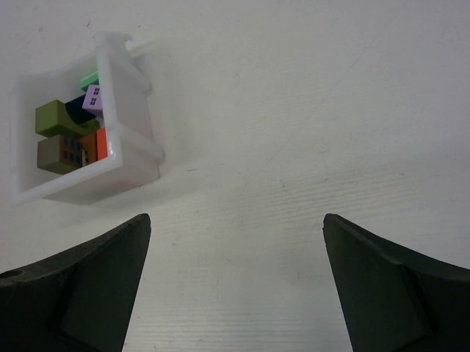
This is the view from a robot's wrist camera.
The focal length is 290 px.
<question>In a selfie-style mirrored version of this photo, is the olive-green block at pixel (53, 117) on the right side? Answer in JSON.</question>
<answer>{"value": "yes"}</answer>
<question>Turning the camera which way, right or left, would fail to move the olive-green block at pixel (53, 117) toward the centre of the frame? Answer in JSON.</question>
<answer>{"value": "right"}</answer>
